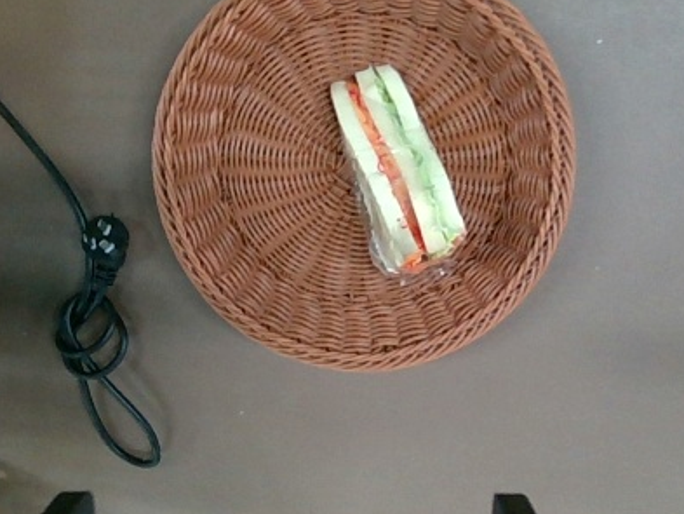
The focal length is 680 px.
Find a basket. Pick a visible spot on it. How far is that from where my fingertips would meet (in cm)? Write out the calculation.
Where the fingertips would meet: pixel (299, 504), depth ≈ 16.3 cm
Basket: pixel (249, 169), depth ≈ 51.3 cm
Ahead = object depth − fingertip depth = 51.3 − 16.3 = 35.0 cm
Right of the fingertips ≈ -6.3 cm
Down from the fingertips ≈ -14.2 cm
Total distance = √(ahead² + right² + down²) = √(35.0² + (-6.3)² + (-14.2)²) = 38.3 cm
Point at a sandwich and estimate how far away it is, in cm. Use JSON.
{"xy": [416, 222], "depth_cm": 41.4}
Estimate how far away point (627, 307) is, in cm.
53.9
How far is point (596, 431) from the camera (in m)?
0.573
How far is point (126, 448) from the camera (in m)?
0.608
